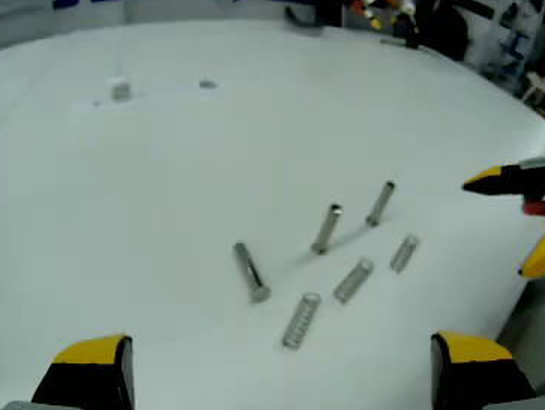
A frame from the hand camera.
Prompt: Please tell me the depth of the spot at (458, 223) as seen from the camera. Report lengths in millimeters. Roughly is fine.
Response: 394mm

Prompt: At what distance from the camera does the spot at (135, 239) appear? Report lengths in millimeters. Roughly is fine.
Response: 286mm

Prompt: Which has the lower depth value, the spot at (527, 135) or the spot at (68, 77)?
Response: the spot at (68, 77)

